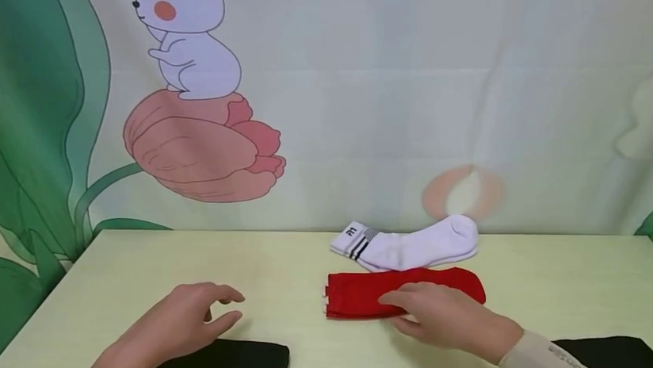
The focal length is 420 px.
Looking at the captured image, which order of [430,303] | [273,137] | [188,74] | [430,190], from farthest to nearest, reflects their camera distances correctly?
1. [430,190]
2. [273,137]
3. [188,74]
4. [430,303]

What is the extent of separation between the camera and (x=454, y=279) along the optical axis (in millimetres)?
650

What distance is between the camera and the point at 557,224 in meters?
0.745

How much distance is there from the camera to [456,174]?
2.258 feet

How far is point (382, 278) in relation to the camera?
0.655m

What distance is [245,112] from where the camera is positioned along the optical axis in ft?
2.038

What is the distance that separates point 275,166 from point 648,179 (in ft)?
1.991

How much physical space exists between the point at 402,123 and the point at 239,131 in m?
0.239

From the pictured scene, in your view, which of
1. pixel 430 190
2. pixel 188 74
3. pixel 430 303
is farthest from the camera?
pixel 430 190

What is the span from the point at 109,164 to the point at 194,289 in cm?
32.3

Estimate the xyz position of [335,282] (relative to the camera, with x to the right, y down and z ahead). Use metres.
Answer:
(0.014, 0.168, 0.648)

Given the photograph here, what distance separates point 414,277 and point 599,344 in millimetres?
271

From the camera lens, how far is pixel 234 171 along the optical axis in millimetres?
692

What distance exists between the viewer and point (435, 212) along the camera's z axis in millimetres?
743

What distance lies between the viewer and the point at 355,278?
2.123 ft

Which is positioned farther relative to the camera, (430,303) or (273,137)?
(273,137)

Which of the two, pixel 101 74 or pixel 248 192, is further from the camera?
pixel 248 192

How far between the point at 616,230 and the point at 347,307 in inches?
20.91

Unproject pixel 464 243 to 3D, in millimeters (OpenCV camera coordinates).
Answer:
(233, 113, 696)

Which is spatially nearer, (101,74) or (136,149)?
(101,74)

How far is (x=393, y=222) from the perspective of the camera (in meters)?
0.757

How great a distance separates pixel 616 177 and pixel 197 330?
674 millimetres

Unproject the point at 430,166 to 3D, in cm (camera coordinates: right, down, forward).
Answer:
(16.8, -3.2, 67.3)
